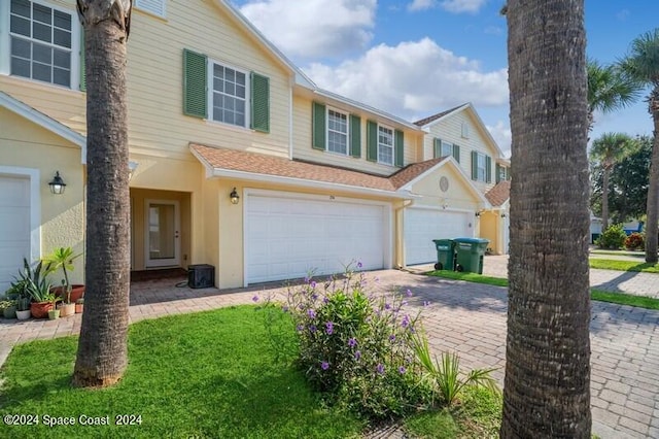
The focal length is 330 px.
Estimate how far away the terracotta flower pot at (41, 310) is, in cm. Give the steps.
Edge pixels: (30, 307), (53, 307)
Actual span: about 40.2 cm
Span in the image = 53 - 30 = 23 px
Distance = focal length * actual span / span in the image = 330 * 40.2 / 23 = 576.8 cm
